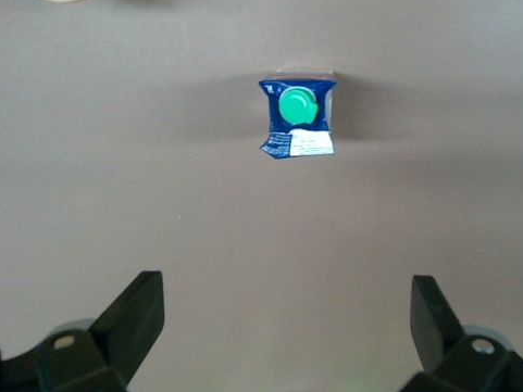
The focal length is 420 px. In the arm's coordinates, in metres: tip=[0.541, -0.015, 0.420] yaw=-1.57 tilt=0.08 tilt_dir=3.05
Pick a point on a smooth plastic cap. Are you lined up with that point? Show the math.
Smooth plastic cap: at (297, 101)
Going straight down, the gripper lands at: (309, 134)
Error right in the image ≈ -0.005 m
Error up in the image ≈ 0.060 m
Image right, in the arm's axes = (cos(yaw), sin(yaw)) = (cos(-1.57), sin(-1.57)) = (0.001, -1.000)
Image up, in the arm's axes = (-sin(yaw), cos(yaw)) = (1.000, 0.001)
Move = error right × image right + error up × image up = -0.005 × (0.001, -1.000) + 0.060 × (1.000, 0.001) = (0.060, 0.005) m
Target = tip + move = (0.541, -0.015) + (0.060, 0.005) = (0.601, -0.010) m
Distance to move = √(0.060² + 0.005²) = 0.060 m
Lined up (within 0.02 m)? 0.060 ≥ 0.02, so no
